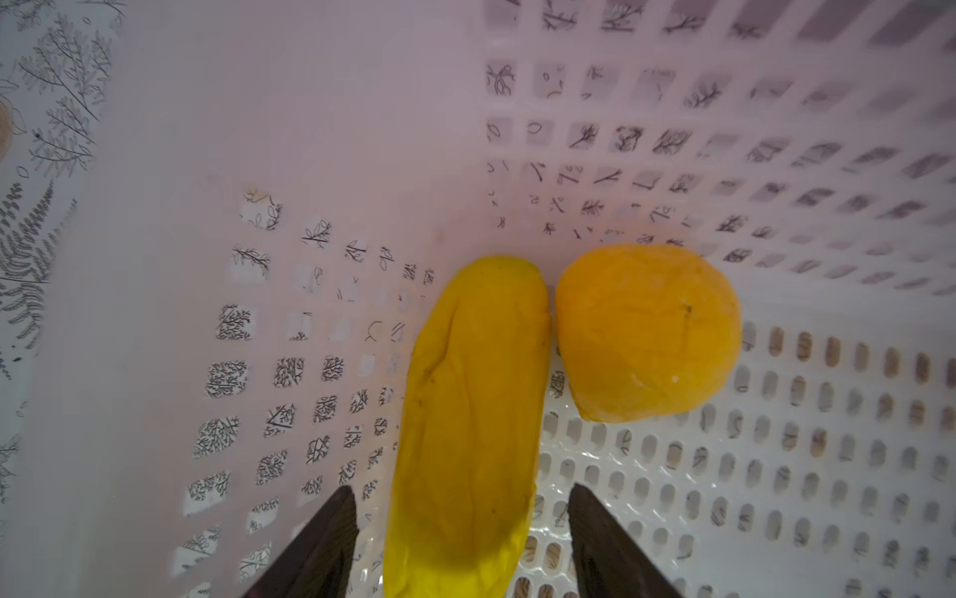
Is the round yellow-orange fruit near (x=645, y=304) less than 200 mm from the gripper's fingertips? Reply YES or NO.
YES

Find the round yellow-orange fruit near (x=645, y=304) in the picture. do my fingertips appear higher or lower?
lower

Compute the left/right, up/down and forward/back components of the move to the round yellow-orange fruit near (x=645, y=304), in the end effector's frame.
right: 48 mm, then up: 51 mm, then forward: 16 mm

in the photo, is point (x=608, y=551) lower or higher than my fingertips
lower

